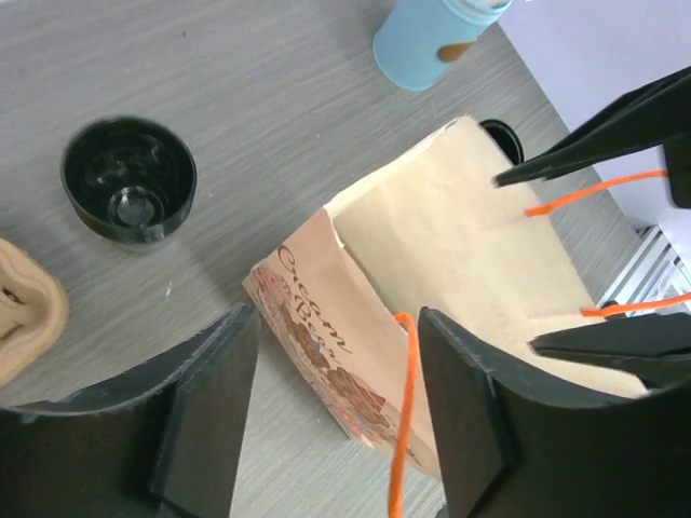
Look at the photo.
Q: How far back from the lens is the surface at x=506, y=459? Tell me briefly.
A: About 3 inches from the camera.
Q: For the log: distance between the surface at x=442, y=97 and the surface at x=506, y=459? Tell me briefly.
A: Just about 25 inches.
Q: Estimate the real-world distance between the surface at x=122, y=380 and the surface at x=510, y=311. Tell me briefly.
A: Straight line: 11 inches.
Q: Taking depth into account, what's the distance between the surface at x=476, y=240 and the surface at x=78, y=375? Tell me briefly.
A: It's about 14 inches.
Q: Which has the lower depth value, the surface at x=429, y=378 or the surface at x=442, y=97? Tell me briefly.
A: That's the surface at x=429, y=378.
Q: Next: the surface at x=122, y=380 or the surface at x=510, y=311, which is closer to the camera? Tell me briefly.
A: Going with the surface at x=122, y=380.
